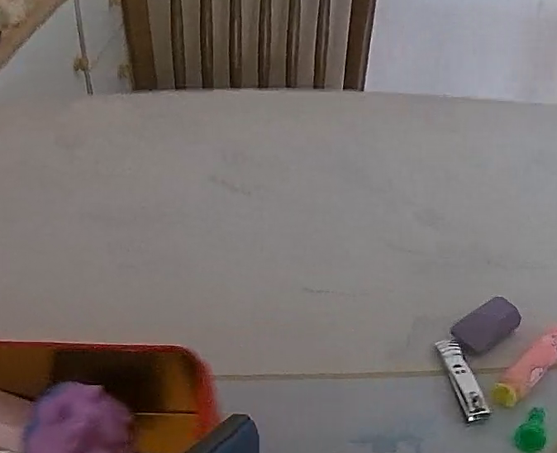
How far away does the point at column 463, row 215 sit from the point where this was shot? 16.3 in.
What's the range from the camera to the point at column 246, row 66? 45.0 in.
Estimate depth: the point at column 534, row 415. 11.0 in.
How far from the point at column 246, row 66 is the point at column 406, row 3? 12.7 in.
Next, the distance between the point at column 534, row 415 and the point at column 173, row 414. 7.0 in.
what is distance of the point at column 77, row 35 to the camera 32.9 in.
